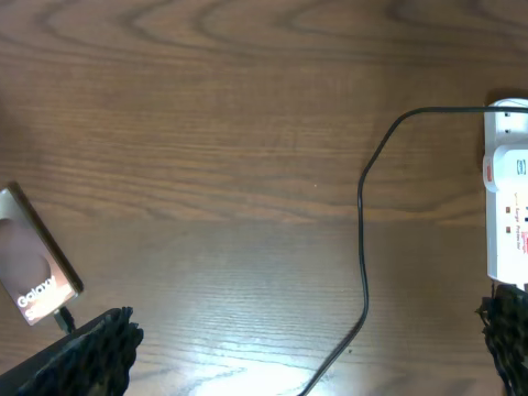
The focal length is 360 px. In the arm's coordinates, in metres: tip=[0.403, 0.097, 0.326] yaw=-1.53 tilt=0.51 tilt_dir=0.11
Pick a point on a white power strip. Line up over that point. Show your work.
White power strip: pixel (518, 205)
Where the gripper would land: (308, 247)
Offset right in the picture ≈ 0.234 m
Offset up in the picture ≈ 0.049 m
Picture right, in the arm's axes = (cos(yaw), sin(yaw)) = (cos(-1.53), sin(-1.53)) = (0.041, -0.999)
Picture up, in the arm's axes = (-sin(yaw), cos(yaw)) = (0.999, 0.041)
Move = offset right · picture right + offset up · picture up = 0.234 · (0.041, -0.999) + 0.049 · (0.999, 0.041) = (0.059, -0.232) m
Target = tip + move = (0.403, 0.097) + (0.059, -0.232) = (0.462, -0.135) m
Distance to move = √(0.059² + (-0.232)²) = 0.239 m
Lined up before the move (within 0.02 m)? 0.239 ≥ 0.02, so no
